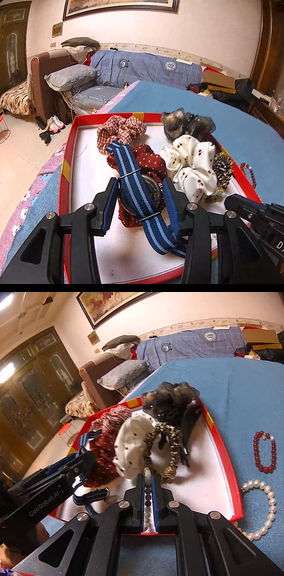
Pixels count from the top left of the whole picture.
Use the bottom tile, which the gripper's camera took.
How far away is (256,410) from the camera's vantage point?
0.18 m

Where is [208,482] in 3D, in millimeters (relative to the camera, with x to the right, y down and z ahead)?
(74, 53, 129)

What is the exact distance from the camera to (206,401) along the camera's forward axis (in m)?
0.24

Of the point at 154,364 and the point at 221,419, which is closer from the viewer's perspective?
the point at 221,419

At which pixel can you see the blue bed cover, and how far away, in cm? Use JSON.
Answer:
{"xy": [246, 394], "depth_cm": 21.3}

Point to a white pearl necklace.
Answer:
[266,510]

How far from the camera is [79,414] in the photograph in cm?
240.1

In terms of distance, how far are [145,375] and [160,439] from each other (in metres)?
1.69

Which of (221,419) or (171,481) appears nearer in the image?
(171,481)

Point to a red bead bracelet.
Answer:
[265, 451]

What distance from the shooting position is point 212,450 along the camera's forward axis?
6.08 inches

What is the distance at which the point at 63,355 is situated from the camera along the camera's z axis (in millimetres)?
2622

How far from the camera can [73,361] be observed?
9.603ft

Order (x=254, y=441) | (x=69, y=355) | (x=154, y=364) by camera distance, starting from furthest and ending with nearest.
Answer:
(x=69, y=355) > (x=154, y=364) > (x=254, y=441)

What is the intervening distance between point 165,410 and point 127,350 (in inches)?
76.52

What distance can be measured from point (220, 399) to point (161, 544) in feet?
0.88

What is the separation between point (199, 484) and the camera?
13.2 centimetres

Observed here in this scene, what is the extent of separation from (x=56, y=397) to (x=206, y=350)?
3.31 m

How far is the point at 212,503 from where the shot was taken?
110 mm

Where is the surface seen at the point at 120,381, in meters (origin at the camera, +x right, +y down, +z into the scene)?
(-0.234, -0.588, 1.406)
